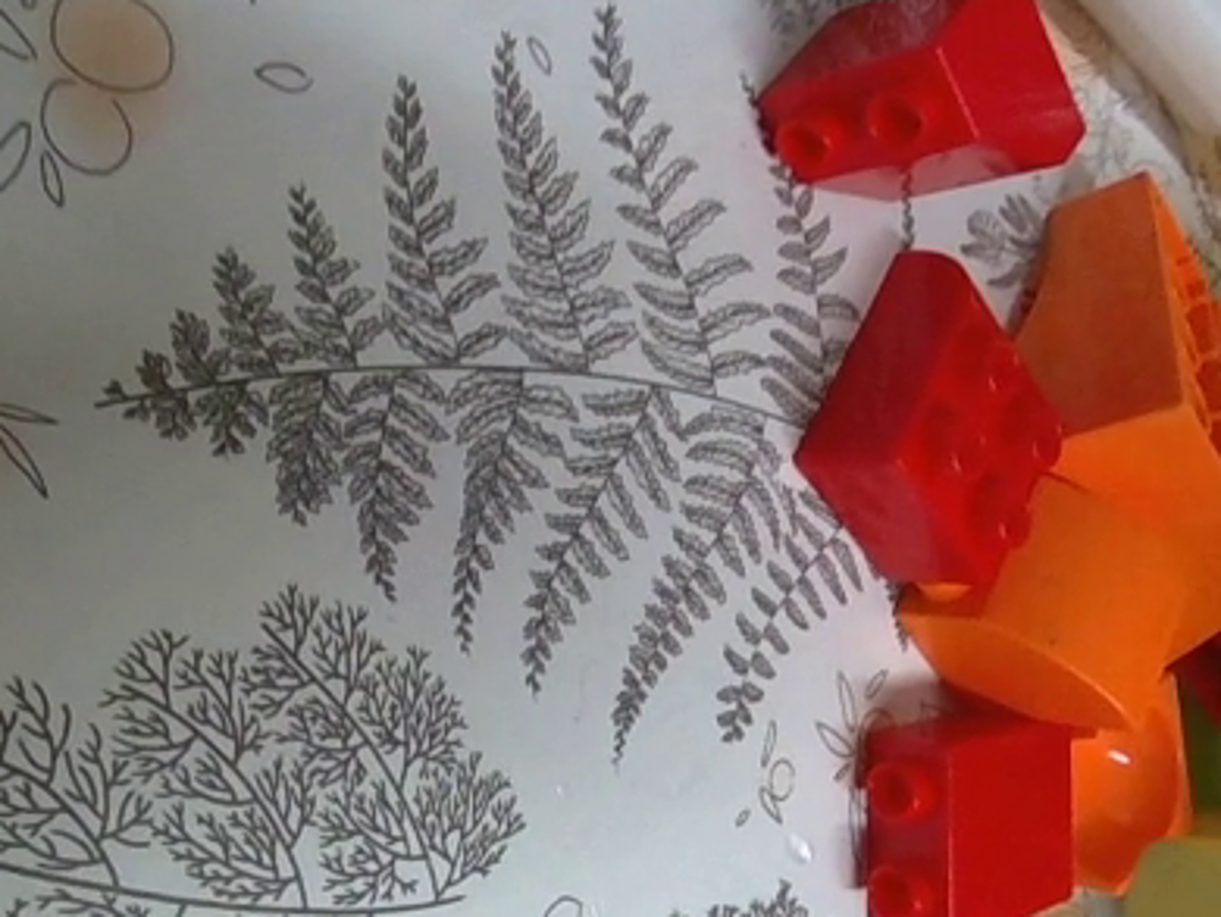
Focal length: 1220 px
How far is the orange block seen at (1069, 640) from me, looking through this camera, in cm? Roughly 19 cm
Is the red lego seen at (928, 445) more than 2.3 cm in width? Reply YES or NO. YES
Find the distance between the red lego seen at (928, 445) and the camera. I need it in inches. Roughly 7 in
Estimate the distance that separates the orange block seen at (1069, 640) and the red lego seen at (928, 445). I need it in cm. Roughly 4 cm
